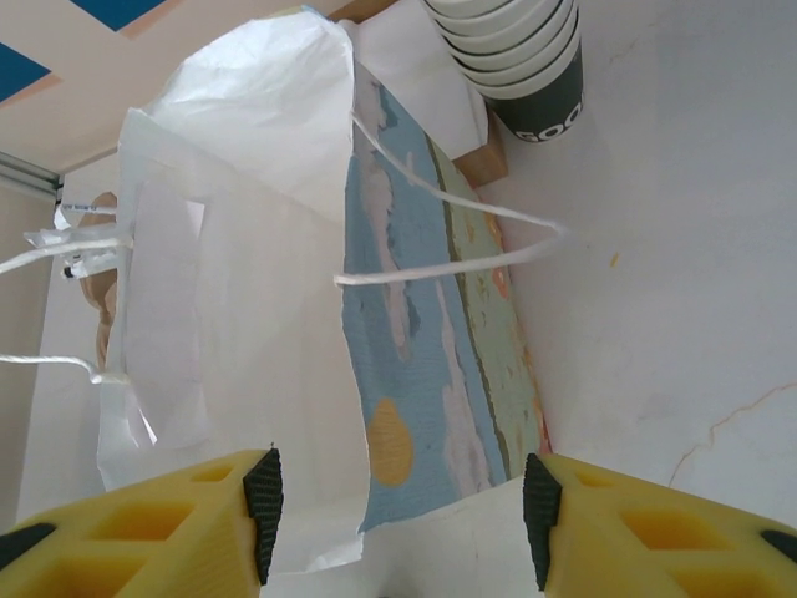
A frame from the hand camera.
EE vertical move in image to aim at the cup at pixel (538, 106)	up
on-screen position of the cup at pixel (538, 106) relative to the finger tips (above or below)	above
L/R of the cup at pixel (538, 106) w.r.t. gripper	right
